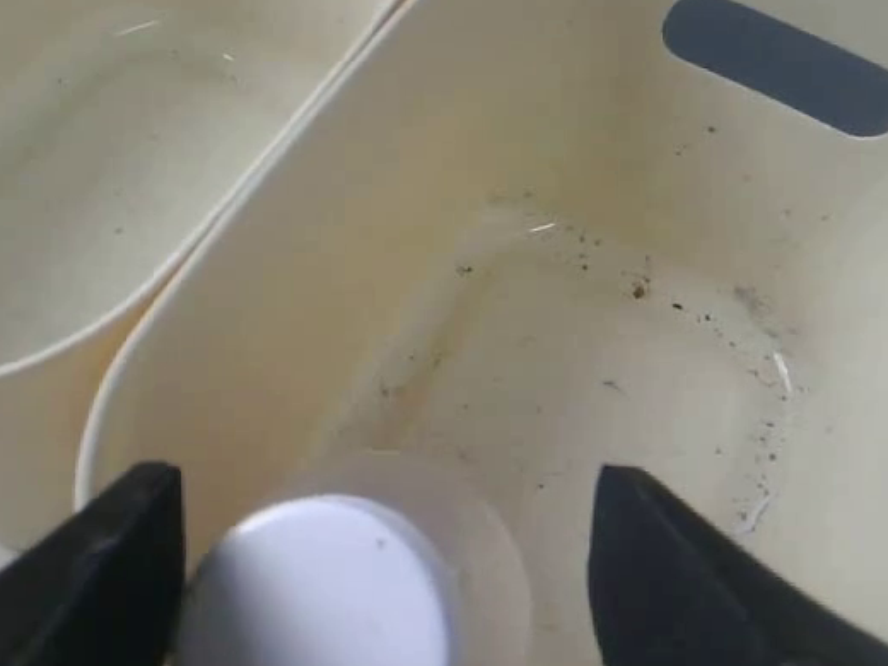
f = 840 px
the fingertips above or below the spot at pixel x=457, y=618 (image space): above
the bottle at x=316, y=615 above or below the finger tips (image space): below
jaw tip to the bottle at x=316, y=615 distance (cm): 2.4
